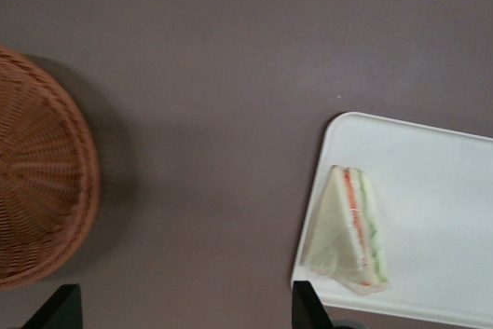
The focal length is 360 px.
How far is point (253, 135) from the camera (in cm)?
46.0
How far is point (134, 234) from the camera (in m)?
0.479
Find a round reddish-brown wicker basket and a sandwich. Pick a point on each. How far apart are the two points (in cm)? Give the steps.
Round reddish-brown wicker basket: pixel (6, 185), depth ≈ 45.0 cm
Sandwich: pixel (349, 232), depth ≈ 47.1 cm
Offset across the image ≈ 44.1 cm
Depth offset = 47.1 - 45.0 = 2.1 cm
Total distance = √(offset across the image² + depth offset²) = √(44.1² + 2.1²) = 44.1 cm
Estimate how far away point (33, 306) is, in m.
0.493
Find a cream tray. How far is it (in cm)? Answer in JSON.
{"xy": [461, 241], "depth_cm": 49.0}
